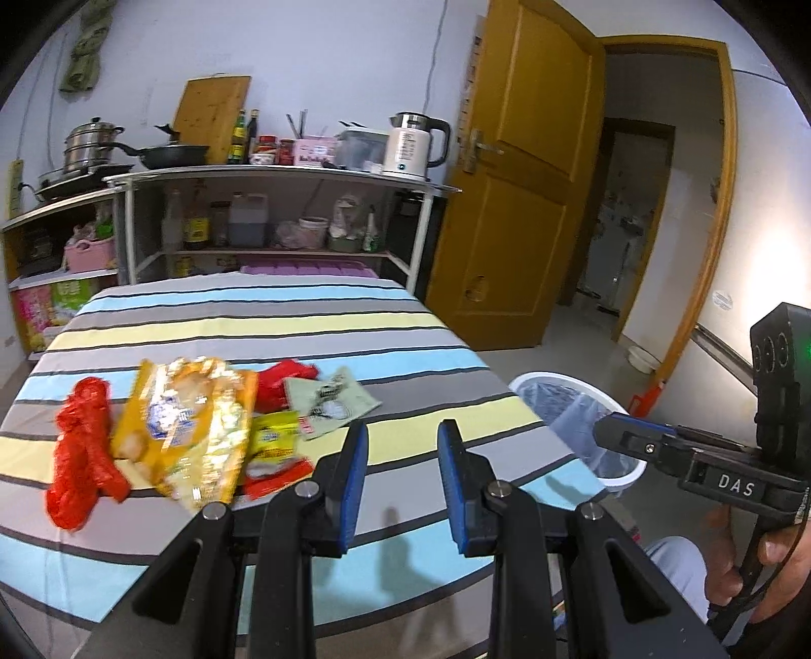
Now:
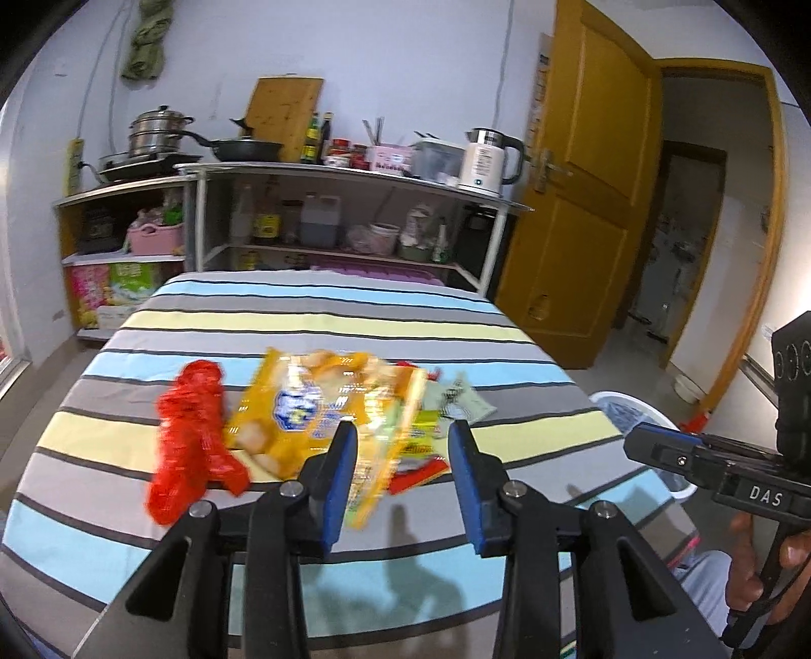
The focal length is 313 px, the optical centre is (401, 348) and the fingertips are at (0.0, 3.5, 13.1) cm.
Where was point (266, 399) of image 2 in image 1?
[141, 410]
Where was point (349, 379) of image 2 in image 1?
[202, 385]
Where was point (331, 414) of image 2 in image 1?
[186, 421]
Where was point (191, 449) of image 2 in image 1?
[77, 460]
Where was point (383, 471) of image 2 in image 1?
[229, 477]
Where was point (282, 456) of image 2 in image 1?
[153, 464]
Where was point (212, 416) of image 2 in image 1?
[96, 429]
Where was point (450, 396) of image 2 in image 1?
[325, 394]
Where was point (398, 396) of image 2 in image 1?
[239, 400]
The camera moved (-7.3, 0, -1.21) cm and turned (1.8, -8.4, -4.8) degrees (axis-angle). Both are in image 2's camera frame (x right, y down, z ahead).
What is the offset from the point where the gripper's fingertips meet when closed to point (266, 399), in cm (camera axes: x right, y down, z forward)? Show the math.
Match in image 1: (141, 410)
Lens distortion: too large to triangulate
Estimated depth ≈ 20.4 cm
Right of the camera ≈ -9.5 cm
Down from the camera ≈ 3.6 cm
Offset = (right, down, depth) - fingertips = (-9.5, 3.6, 20.4) - (0.0, 3.5, 13.1) = (-9.5, 0.1, 7.3) cm
Between the fingers? no
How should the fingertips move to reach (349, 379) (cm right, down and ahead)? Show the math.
Match in image 1: (202, 385)
Lens distortion: too large to triangulate
Estimated depth ≈ 20.4 cm
Right of the camera = (x - centre x) * depth / focal length = (349 - 401) * 20.4 / 313 = -3.4 cm
Down from the camera = (y - centre y) * depth / focal length = (379 - 348) * 20.4 / 313 = 2.0 cm
Offset = (right, down, depth) - fingertips = (-3.4, 2.0, 20.4) - (0.0, 3.5, 13.1) = (-3.4, -1.5, 7.3) cm
Between the fingers? no
